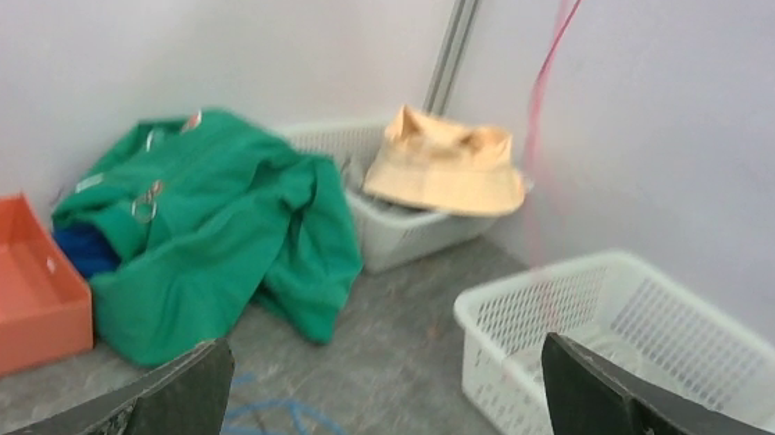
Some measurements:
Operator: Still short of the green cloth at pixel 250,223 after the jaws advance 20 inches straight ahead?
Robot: no
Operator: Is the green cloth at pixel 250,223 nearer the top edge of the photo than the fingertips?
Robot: yes
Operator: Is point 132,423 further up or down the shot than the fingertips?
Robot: down
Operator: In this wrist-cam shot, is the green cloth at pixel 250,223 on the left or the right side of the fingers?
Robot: left
